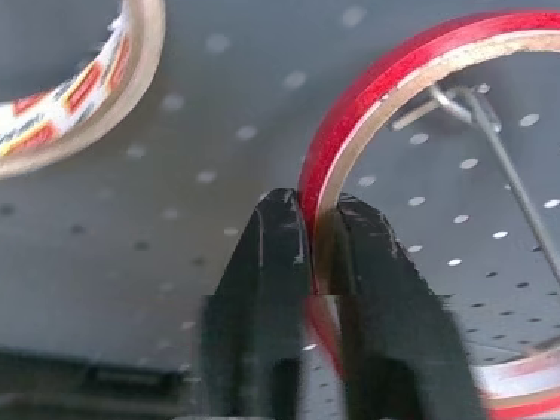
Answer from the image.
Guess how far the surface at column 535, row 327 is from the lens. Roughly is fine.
13 inches.
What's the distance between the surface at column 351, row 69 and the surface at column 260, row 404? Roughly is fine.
5 inches.
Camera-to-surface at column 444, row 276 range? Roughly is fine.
11 inches.
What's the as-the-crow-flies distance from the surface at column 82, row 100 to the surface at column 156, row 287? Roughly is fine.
5 inches.
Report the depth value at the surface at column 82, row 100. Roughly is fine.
6 inches.
